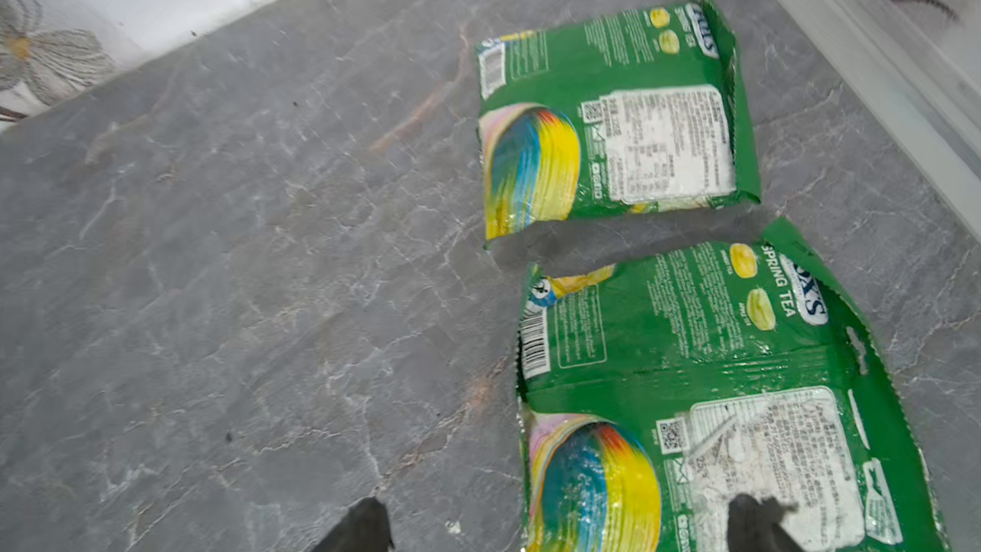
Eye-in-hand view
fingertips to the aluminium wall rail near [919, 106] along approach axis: 19.9 cm
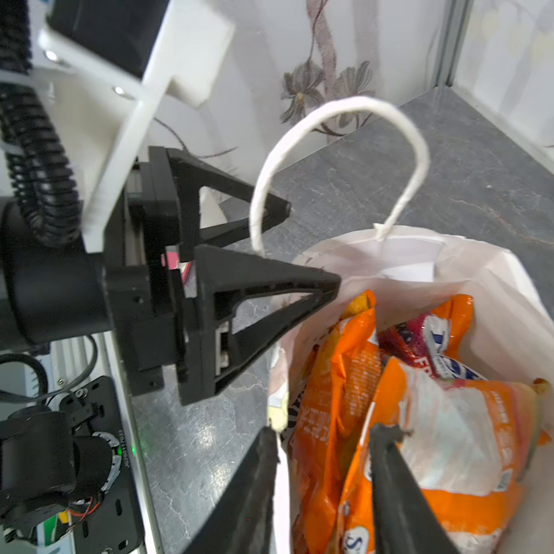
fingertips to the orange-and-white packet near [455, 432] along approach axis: 4.7 cm
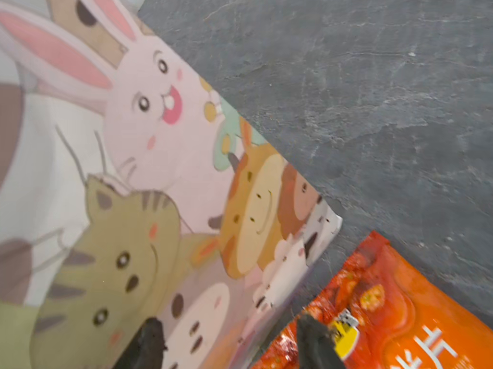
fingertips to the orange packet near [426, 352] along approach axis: 4.4 cm
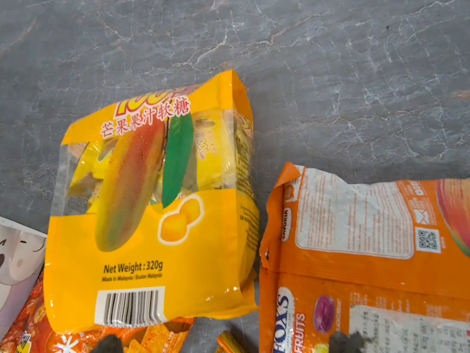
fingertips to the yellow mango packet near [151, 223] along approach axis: 7.8 cm
